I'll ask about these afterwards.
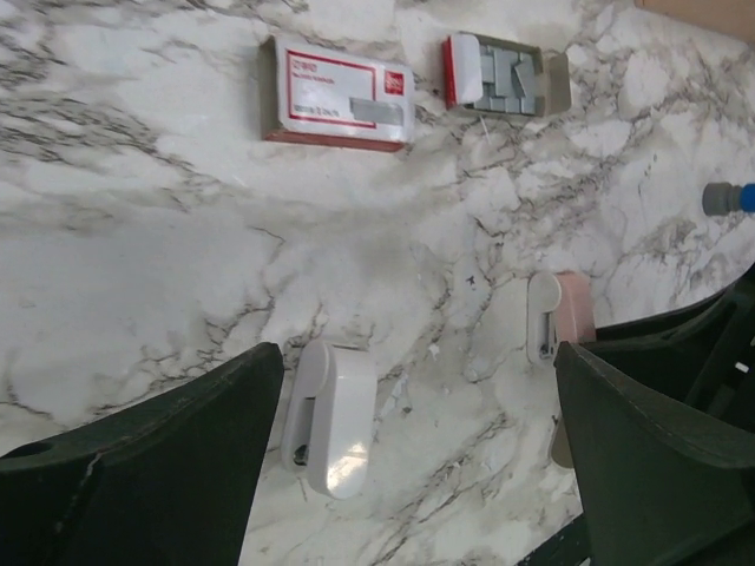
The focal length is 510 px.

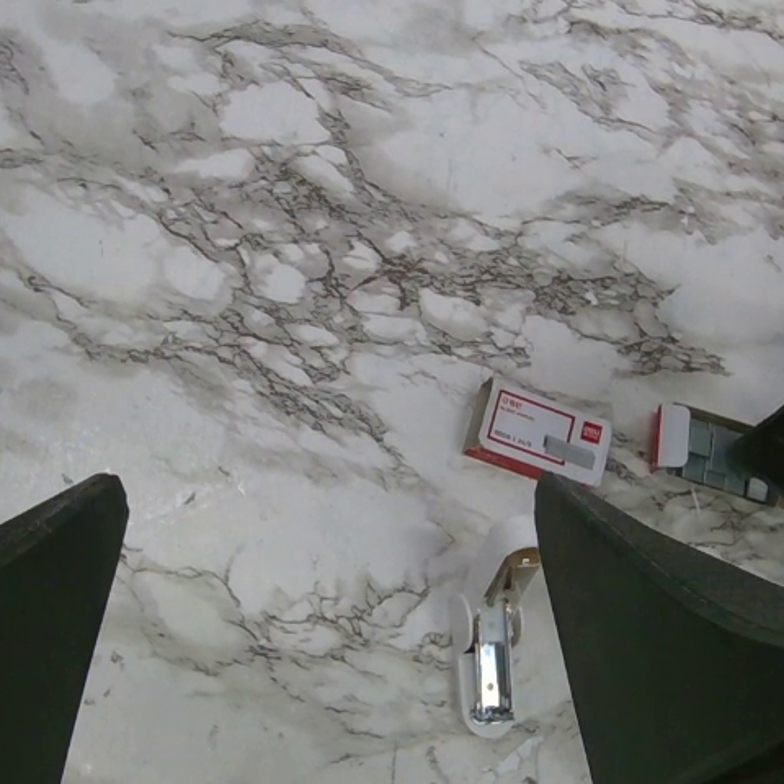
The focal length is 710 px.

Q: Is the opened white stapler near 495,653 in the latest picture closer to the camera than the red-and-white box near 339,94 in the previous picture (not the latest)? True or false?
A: false
